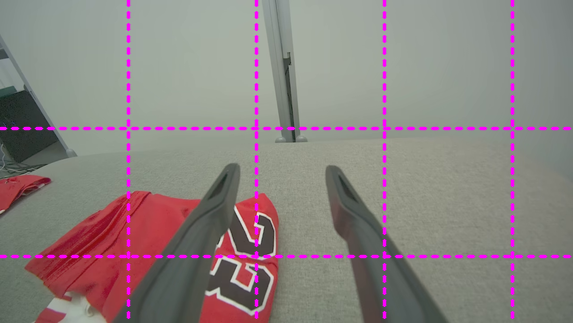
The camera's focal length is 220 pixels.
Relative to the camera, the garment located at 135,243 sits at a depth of 8 in.
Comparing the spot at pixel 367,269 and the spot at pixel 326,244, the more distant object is the spot at pixel 326,244.
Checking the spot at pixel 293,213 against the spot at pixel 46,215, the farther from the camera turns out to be the spot at pixel 46,215.
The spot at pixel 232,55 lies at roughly 25 in from the camera.
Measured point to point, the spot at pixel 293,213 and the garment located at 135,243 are 6 in apart.
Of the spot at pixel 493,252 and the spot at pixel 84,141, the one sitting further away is the spot at pixel 84,141.
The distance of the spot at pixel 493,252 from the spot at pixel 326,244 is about 6 in.
